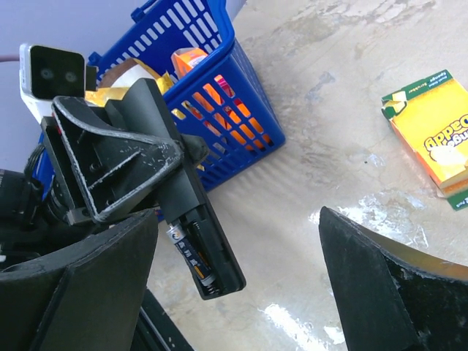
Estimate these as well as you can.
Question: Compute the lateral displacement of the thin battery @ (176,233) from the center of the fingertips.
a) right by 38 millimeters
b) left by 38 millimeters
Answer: b) left by 38 millimeters

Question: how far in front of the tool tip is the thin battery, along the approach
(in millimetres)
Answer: 7 millimeters

